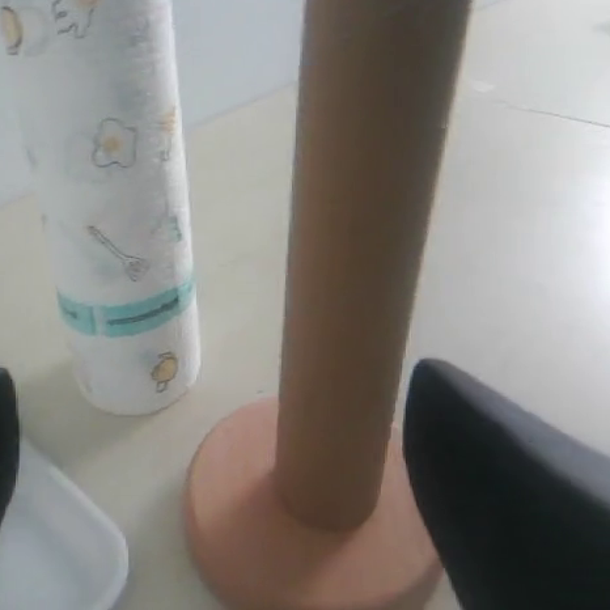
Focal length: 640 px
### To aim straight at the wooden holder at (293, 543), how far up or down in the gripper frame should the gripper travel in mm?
down by 147

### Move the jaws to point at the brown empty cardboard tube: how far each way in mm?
right by 50 / up by 3

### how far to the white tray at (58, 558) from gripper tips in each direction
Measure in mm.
left by 75 / down by 168 / forward by 141

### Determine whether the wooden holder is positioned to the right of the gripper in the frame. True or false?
true

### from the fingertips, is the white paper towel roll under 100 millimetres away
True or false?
false

